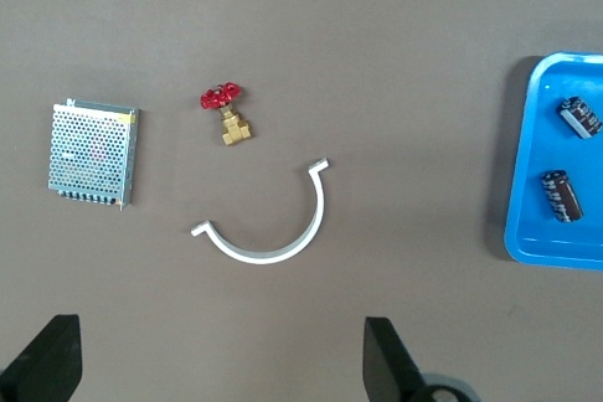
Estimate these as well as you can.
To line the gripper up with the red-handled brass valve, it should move 3.1 cm left and 10.3 cm up.
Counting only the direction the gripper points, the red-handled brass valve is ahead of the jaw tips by 43.2 cm.
